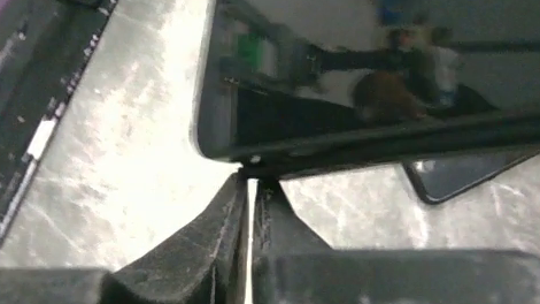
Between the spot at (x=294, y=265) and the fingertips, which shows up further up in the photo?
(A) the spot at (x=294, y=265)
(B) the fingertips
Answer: B
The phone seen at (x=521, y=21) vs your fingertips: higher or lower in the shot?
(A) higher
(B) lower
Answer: A
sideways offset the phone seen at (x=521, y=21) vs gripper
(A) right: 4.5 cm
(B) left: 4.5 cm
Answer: A
